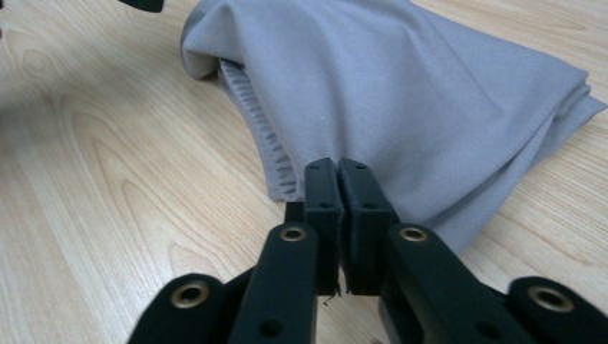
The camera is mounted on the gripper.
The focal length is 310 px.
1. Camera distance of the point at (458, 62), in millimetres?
162 millimetres or so.
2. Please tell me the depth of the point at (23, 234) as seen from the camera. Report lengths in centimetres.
I'd say 18.1 centimetres.
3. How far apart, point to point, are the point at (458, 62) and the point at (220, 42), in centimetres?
They're about 13.9 centimetres apart.
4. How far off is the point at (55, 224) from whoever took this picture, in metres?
Roughly 0.182 metres.
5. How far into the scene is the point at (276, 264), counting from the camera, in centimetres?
Maybe 6.2 centimetres.
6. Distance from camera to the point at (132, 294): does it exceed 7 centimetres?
Yep
